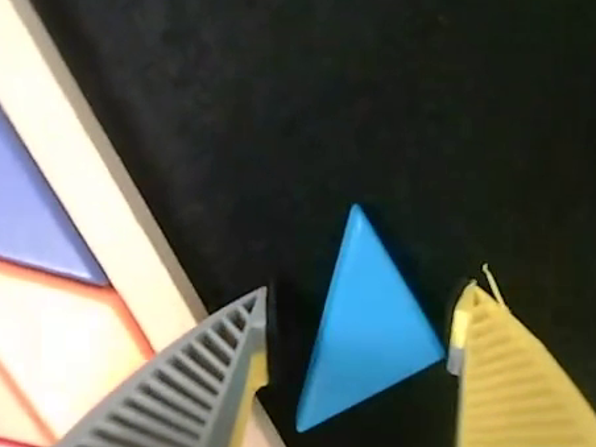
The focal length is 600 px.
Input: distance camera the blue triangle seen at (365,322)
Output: That's 115 mm.
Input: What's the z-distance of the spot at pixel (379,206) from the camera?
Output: 115 mm.
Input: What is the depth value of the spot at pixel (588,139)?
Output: That's 113 mm.
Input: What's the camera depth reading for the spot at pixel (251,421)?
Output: Roughly 120 mm from the viewpoint.
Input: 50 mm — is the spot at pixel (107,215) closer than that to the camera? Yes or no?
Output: No
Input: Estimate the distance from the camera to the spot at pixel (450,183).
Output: That's 115 mm.
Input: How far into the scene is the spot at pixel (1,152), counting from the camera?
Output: 102 mm or so.
